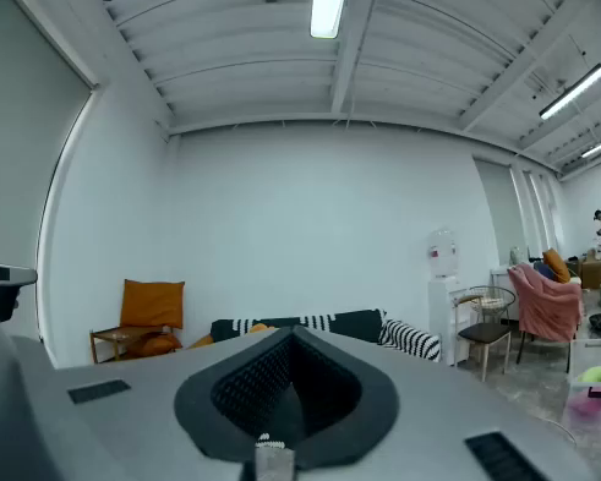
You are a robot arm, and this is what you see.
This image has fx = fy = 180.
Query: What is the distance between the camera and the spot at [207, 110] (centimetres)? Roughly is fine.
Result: Roughly 172 centimetres.
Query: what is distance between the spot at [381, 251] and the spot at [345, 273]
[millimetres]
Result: Roughly 411 millimetres in a straight line.
